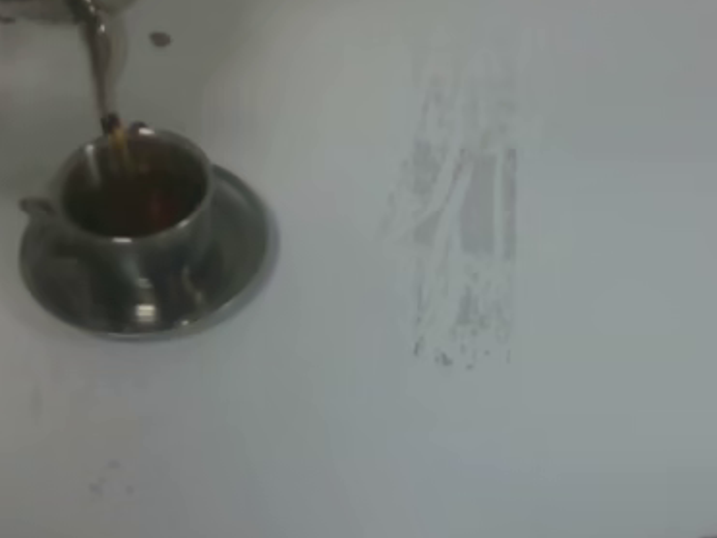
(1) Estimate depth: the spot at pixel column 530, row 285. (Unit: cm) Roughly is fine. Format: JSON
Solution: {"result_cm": 48}
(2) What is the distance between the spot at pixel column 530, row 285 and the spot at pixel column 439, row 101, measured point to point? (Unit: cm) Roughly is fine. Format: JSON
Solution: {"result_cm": 11}
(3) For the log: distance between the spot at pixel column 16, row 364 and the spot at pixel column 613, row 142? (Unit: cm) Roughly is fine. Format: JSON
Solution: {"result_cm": 27}
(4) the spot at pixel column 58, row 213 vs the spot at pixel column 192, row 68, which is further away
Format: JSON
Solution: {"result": "spot at pixel column 192, row 68"}
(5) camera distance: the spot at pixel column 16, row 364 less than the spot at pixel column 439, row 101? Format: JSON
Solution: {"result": true}
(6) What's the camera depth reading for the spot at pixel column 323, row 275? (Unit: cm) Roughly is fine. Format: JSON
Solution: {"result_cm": 48}
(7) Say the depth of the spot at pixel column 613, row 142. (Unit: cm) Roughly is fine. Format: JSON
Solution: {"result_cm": 53}
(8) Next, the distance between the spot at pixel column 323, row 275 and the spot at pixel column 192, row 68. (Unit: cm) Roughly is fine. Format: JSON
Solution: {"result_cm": 14}
